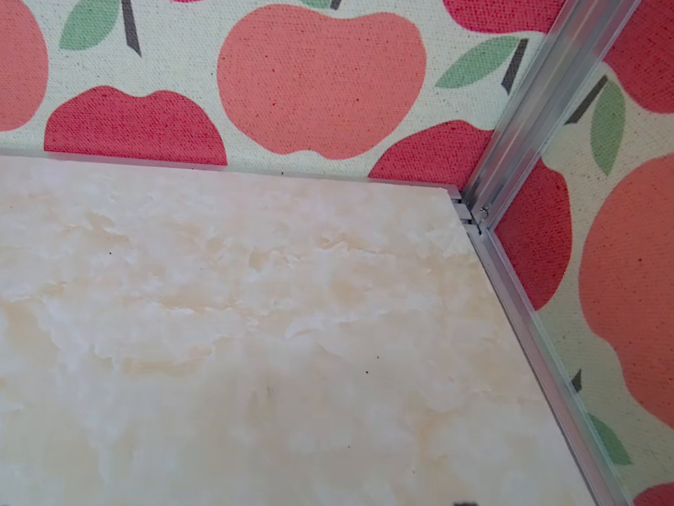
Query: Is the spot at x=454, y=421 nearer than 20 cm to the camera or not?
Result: No
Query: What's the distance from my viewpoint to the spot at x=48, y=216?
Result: 31.9 cm
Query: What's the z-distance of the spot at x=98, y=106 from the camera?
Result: 38.8 cm
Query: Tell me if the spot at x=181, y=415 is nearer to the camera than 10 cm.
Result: No
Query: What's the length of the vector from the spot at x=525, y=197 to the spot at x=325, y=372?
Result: 29.5 cm
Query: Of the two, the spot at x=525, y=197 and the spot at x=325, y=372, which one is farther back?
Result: The spot at x=525, y=197
